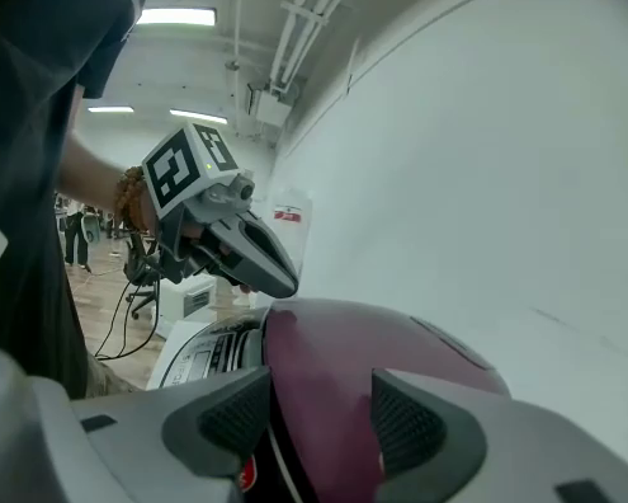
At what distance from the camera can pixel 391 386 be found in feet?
0.22

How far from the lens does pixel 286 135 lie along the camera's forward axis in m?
3.57

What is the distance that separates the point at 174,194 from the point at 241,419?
0.18 metres

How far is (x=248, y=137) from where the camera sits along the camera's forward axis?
4628 mm

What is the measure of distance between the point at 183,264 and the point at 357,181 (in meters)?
0.85

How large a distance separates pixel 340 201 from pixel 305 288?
606mm

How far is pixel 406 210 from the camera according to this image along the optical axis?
1.868ft

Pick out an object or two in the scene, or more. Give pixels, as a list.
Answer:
- lid (341,377)

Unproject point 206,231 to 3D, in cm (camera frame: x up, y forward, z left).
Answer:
(2.0, 17.3, 10.4)

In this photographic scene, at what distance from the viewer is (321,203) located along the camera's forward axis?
1.25 meters

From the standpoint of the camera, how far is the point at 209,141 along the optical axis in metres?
0.17

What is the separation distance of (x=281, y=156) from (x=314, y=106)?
72.87 inches

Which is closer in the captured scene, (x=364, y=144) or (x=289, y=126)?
(x=364, y=144)

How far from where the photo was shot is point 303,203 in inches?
54.51

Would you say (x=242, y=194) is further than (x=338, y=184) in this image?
No

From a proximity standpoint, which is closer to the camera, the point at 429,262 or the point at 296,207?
the point at 429,262

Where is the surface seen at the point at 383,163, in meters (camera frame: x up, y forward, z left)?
(0.356, 0.714, -0.274)

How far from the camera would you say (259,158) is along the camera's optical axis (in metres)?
4.90
